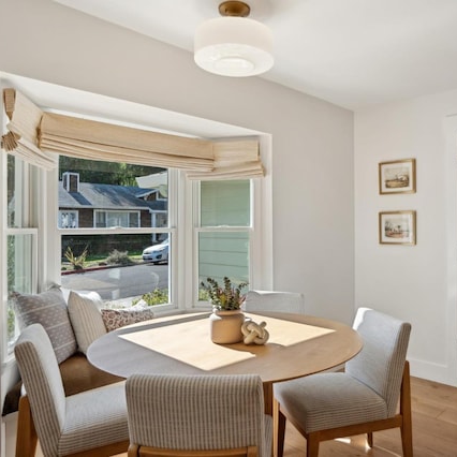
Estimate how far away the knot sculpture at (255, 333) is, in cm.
180.0
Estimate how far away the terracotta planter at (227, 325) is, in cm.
183.6
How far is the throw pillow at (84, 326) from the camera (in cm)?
229.3
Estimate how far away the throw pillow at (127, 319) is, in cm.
248.0
